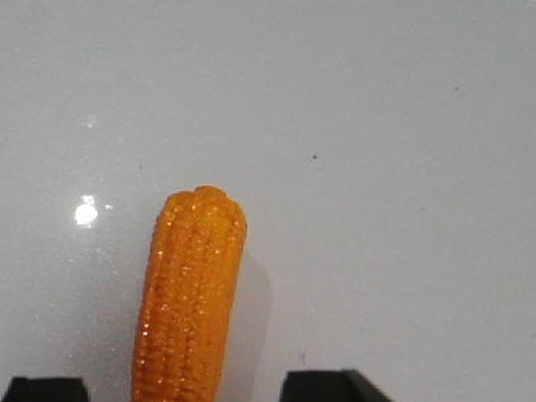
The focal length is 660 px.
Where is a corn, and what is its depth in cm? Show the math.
Pixel: (199, 233)
Opposite edges: (137, 322), (226, 338)
Span in pixels = √((226 - 137)² + (338 - 322)²) = 90 px
True span ≈ 4.1 cm
Depth = focal length · true span / span in pixels = 660 · 4.1 / 90 = 30.1 cm
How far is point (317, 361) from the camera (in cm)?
32.3
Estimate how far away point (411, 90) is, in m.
0.39
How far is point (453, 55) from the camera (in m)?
0.40
